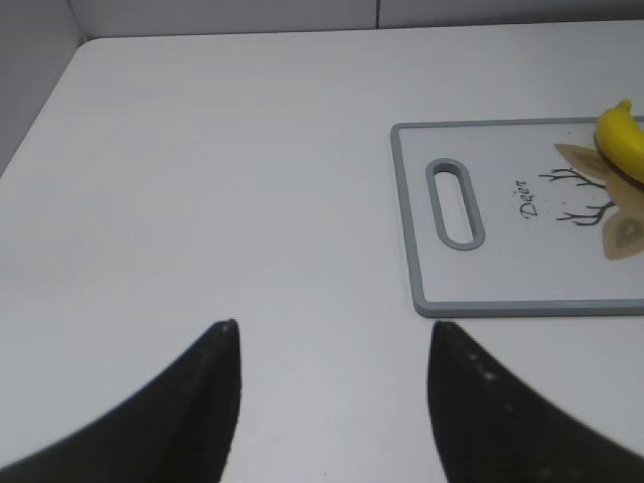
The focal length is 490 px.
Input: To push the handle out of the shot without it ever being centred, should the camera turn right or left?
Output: left
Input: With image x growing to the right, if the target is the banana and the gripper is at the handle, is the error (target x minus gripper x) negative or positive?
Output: positive
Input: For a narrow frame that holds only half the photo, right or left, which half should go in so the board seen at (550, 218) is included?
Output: right
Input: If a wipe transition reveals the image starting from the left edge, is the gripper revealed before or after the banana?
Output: before
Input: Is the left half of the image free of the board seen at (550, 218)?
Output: yes
